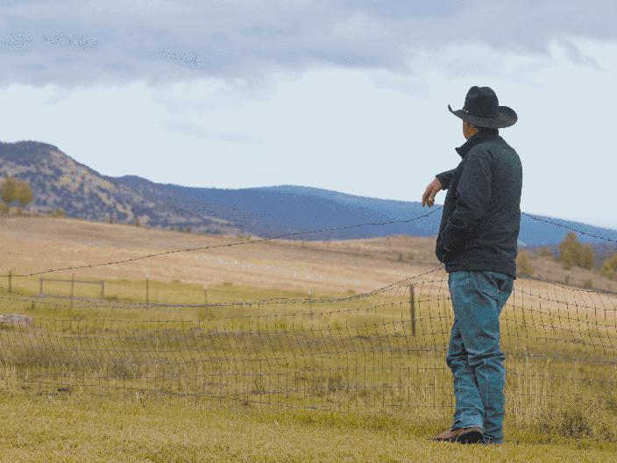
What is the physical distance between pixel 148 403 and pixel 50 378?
314 cm

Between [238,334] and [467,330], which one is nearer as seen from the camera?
[467,330]

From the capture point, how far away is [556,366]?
2045 cm

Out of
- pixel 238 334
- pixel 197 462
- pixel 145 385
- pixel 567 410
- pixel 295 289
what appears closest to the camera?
pixel 197 462

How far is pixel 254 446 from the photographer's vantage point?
786 cm

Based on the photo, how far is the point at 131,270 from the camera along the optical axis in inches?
2863

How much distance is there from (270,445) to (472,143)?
126 inches

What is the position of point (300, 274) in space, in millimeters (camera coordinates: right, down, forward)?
(-716, 3758, 79937)

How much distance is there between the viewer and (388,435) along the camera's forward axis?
902 cm

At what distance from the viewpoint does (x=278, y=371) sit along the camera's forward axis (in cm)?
1728

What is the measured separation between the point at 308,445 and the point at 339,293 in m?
52.5

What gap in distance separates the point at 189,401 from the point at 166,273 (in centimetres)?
6279

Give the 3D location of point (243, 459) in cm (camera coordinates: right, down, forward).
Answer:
(-52, 183, 743)

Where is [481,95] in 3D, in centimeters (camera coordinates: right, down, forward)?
(154, -121, 817)

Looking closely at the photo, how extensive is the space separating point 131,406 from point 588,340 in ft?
78.6

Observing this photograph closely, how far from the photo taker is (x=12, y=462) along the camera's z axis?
23.9 ft

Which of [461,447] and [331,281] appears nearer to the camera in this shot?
[461,447]

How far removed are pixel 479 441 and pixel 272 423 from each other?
250 centimetres

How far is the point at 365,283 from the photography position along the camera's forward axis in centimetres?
7639

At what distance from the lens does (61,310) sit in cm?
3019

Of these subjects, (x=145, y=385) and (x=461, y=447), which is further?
(x=145, y=385)

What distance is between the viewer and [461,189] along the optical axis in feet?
25.7

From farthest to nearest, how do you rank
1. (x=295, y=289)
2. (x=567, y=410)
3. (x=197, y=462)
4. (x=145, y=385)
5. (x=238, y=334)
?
(x=295, y=289) → (x=238, y=334) → (x=145, y=385) → (x=567, y=410) → (x=197, y=462)
